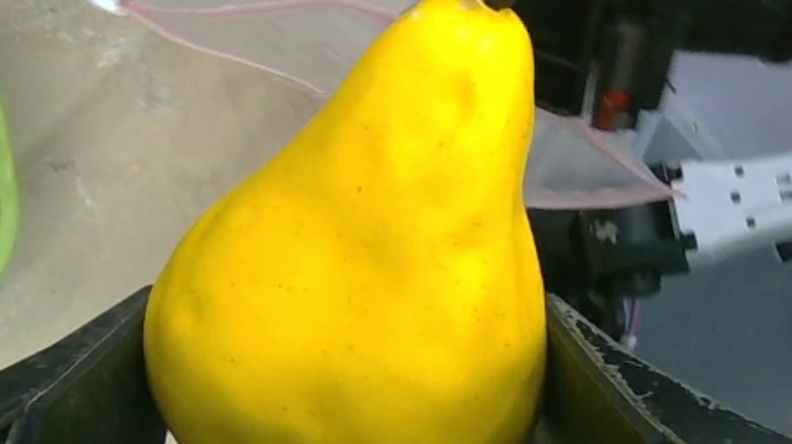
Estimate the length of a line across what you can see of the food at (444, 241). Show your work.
True span ~ 4.8 cm
Edges: (308, 123), (545, 329)
Span in the image = sqrt((545 - 308)**2 + (329 - 123)**2) = 314 px
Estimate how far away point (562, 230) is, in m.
0.579
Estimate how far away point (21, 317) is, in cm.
41.2
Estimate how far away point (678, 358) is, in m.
0.672
